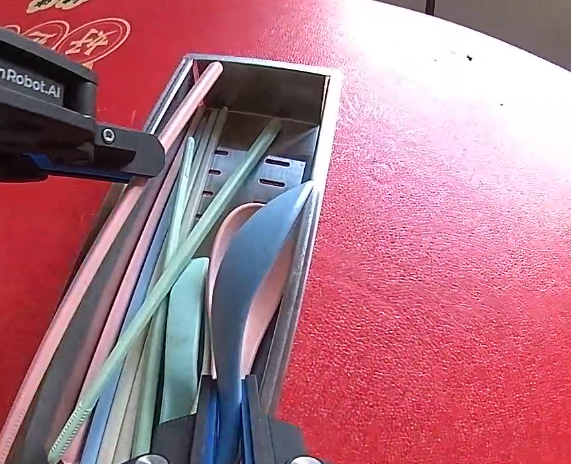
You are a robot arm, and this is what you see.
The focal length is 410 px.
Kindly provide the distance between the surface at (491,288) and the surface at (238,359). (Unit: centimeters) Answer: I'd say 17 cm.
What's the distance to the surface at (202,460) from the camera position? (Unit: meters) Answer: 0.08 m, roughly.
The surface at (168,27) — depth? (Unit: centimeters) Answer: I'd say 33 cm.
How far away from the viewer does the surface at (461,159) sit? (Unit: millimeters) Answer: Estimated at 259 mm.
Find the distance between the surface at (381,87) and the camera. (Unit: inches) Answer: It's about 12 in away.
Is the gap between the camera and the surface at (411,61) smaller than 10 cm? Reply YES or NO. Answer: NO
